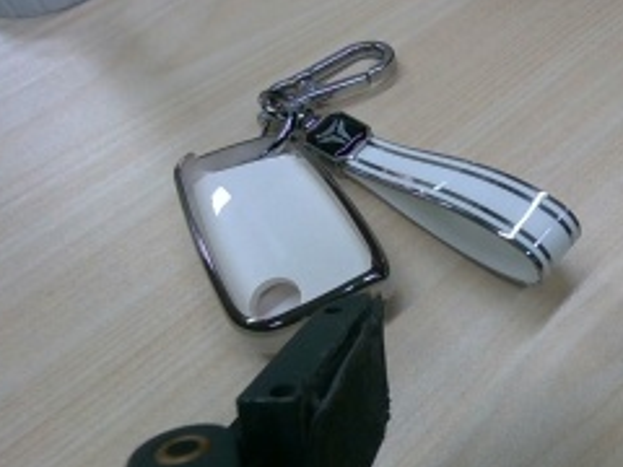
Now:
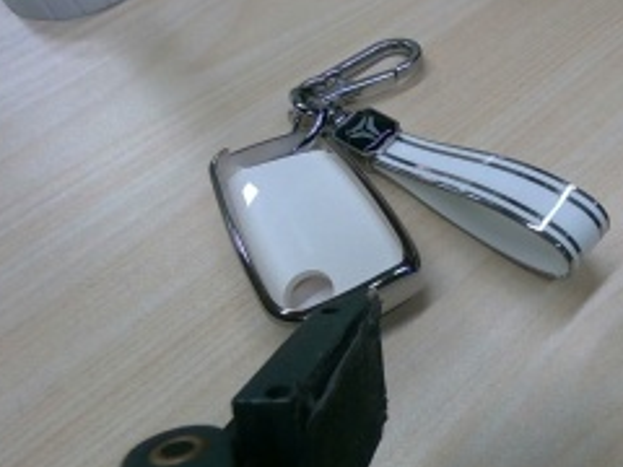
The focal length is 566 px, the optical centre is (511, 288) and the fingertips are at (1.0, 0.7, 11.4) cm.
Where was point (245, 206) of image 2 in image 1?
[212, 211]
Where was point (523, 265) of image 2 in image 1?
[494, 272]
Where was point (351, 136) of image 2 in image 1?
[321, 140]
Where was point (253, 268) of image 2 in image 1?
[216, 275]
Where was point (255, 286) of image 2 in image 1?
[219, 294]
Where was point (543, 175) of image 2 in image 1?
[516, 182]
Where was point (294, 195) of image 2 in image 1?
[262, 201]
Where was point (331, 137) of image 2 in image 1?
[301, 141]
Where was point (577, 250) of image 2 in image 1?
[547, 257]
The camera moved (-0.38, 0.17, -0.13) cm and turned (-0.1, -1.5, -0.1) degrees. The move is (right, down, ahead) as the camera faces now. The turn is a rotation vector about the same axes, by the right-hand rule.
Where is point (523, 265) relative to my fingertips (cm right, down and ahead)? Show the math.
In image 1: (494, 272)
Lens distortion: small
Without the rotation = (494, 272) rotated by (0.1, 1.5, 0.1) degrees = (509, 271)
Parallax in x = 509 - 523 = -14 px
Pixels from centre = 509 - 511 = -2 px
Depth = (focal length × move right - pixels from centre × move ahead) / parallax = (566 × (-0.38) - (-2) × (-0.13)) / (-14) = (-215.08 - 0.26) / (-14) = -215.34 / (-14) = 15.4 cm
Right of the camera = (x - centre x) × depth / focal length = (523 - 511) × 15.4 / 566 = 0.3 cm
Down from the camera = (y - centre y) × depth / focal length = (265 - 288) × 15.4 / 566 = -0.6 cm
Offset = (right, down, depth) - fingertips = (0.3, -0.6, 15.4) - (1.0, 0.7, 11.4) = (-0.7, -1.3, 4.0) cm
If I closed now, would that point be between the fingertips? no
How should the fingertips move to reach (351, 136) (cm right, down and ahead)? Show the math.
In image 1: (321, 140)
Lens distortion: small, but there's too little parallax to triangulate reliably
Depth by eye ≈ 17.2 cm
Right of the camera = (x - centre x) × depth / focal length = (351 - 511) × 17.2 / 566 = -4.9 cm
Down from the camera = (y - centre y) × depth / focal length = (136 - 288) × 17.2 / 566 = -4.6 cm
Offset = (right, down, depth) - fingertips = (-4.9, -4.6, 17.2) - (1.0, 0.7, 11.4) = (-5.9, -5.3, 5.8) cm
If I closed now, would that point be between the fingertips? no
